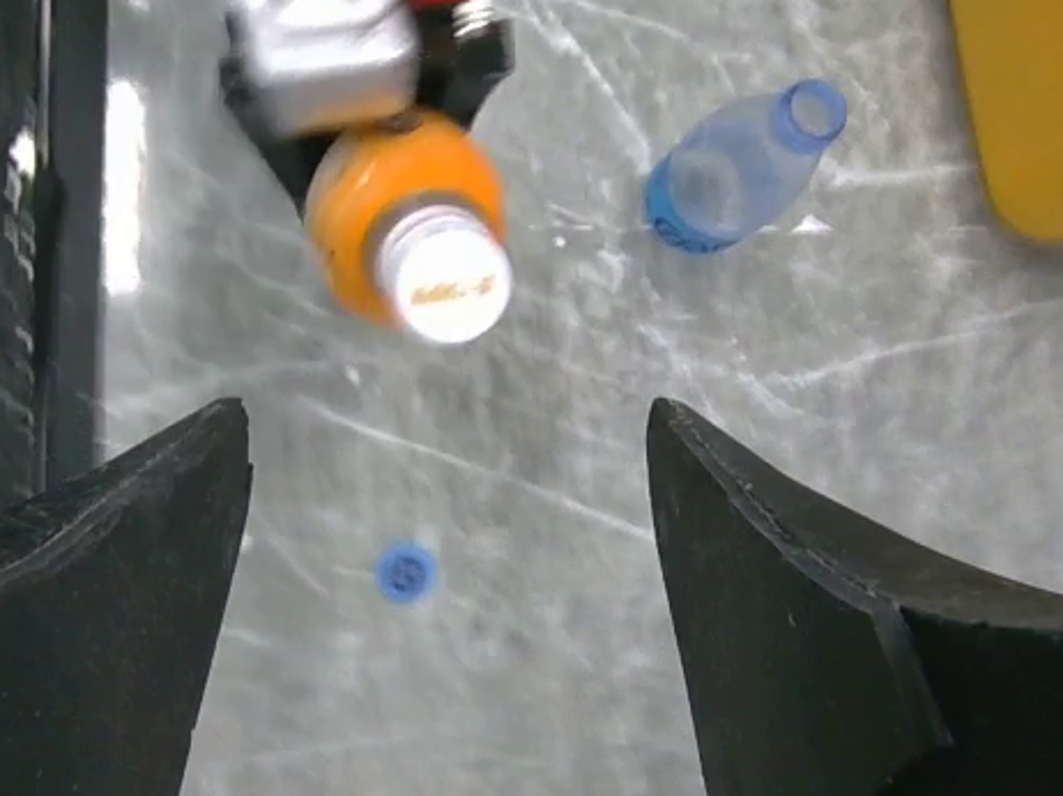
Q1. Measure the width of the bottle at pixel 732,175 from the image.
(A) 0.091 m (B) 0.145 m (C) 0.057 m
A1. C

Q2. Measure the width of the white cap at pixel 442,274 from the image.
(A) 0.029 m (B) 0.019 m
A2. A

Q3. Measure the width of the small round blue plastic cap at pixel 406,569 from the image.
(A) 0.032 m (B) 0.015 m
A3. A

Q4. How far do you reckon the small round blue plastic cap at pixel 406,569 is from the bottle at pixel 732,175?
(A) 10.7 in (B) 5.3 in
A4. A

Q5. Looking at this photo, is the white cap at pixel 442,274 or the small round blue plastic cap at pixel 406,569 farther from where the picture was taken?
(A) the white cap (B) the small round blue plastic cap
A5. B

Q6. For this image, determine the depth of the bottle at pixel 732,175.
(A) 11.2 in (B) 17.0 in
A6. B

